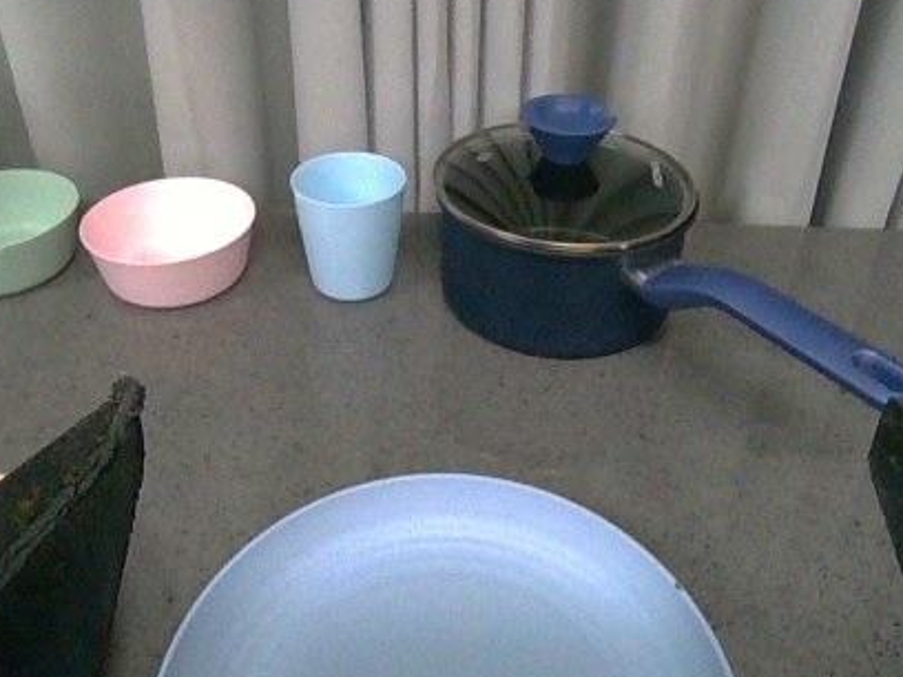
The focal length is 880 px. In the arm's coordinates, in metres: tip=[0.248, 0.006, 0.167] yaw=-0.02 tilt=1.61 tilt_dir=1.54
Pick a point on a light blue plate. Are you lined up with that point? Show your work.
Light blue plate: pixel (450, 616)
Going straight down, the gripper lands: below the image
Offset right in the image ≈ -0.005 m
Offset up in the image ≈ 0.186 m
Image right, in the arm's axes = (cos(yaw), sin(yaw)) = (cos(-0.02), sin(-0.02)) = (1.000, -0.020)
Image up, in the arm's axes = (-sin(yaw), cos(yaw)) = (0.020, 1.000)
Move = offset right · image right + offset up · image up = -0.005 · (1.000, -0.020) + 0.186 · (0.020, 1.000) = (-0.001, 0.186) m
Target = tip + move = (0.248, 0.006) + (-0.001, 0.186) = (0.247, 0.192) m
Distance to move = √((-0.001)² + 0.186²) = 0.186 m
Lined up (within 0.02 m)? 0.186 ≥ 0.02, so no
